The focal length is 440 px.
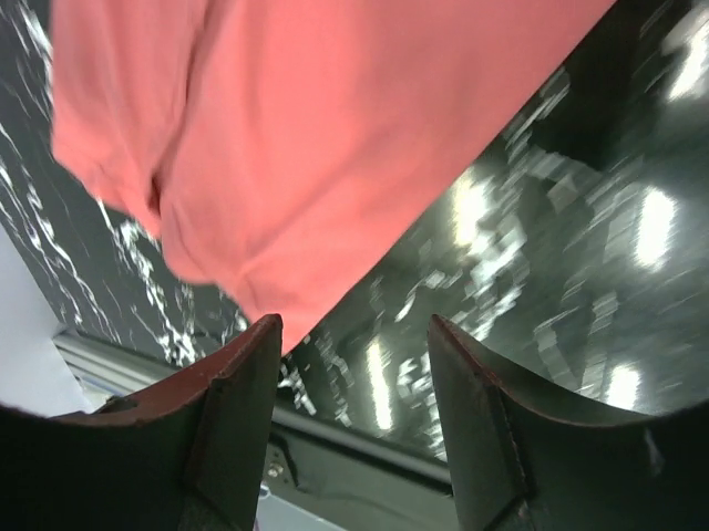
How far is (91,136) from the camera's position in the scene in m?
0.30

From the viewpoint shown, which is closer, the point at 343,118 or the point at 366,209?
the point at 343,118

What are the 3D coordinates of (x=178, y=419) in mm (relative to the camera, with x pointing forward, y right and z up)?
(67, -28, -23)

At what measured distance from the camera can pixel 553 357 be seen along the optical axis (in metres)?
0.22

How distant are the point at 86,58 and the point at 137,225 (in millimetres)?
124

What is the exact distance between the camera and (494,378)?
0.296 feet

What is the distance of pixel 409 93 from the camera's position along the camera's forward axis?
0.18 metres

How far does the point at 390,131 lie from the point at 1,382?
62.6 centimetres

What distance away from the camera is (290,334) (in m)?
0.30

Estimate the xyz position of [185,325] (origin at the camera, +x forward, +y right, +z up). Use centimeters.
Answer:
(38.9, -15.6, -5.0)

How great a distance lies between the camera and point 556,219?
0.603ft

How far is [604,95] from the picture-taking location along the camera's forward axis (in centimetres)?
15.4

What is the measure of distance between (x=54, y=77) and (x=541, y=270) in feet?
1.08

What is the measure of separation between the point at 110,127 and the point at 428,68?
0.23 metres

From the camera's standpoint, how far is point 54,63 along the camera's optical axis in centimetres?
28.5

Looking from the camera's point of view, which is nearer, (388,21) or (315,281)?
(388,21)

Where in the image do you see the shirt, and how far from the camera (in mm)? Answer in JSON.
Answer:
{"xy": [311, 133], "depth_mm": 214}

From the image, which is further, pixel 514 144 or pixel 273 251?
pixel 273 251
